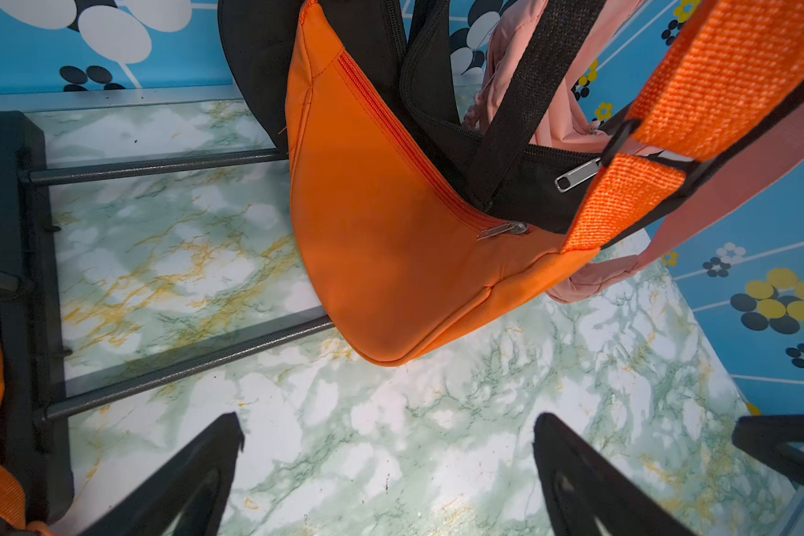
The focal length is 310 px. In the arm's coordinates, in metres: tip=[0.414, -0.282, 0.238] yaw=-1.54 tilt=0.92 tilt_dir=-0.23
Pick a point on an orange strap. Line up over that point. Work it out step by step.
Orange strap: pixel (729, 71)
Spot straight below the gripper: (305, 409)
Offset right in the picture ~ 0.073 m
Offset up in the picture ~ 0.084 m
Picture right, in the arm's axes = (cos(yaw), sin(yaw)) = (cos(-1.54), sin(-1.54)) = (0.031, -1.000)
Picture up, in the arm's axes = (-sin(yaw), cos(yaw)) = (1.000, 0.031)
Move = offset right * picture right + offset up * picture up = 0.073 * (0.031, -1.000) + 0.084 * (1.000, 0.031) = (0.086, -0.070) m
Target = tip + move = (0.414, -0.282) + (0.086, -0.070) = (0.500, -0.352) m
Length of the move = sqrt(0.086**2 + (-0.070)**2) = 0.111 m
Lined up before the move (within 0.02 m)? 0.111 >= 0.02, so no
